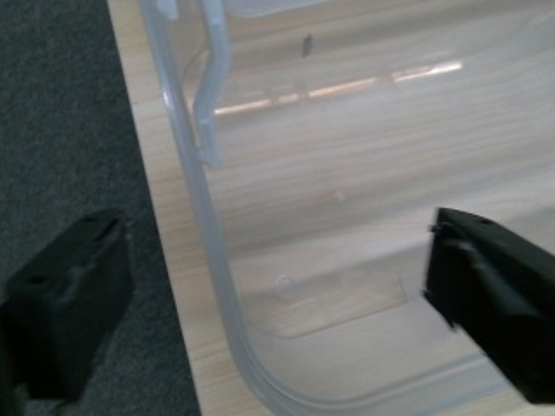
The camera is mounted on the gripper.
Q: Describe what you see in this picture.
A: A clear plastic container sits on a pale wood-grain surface, seen from above. A dark grey textured floor shows on the left, and two black gripper fingers reach in from the sides.
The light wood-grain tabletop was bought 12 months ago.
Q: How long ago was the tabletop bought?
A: It was bought 12 months ago.
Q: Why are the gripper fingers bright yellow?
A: They aren't yellow; they're black.
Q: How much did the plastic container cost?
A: Can't tell from the photo.
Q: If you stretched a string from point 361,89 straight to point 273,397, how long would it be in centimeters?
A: 18 centimetres
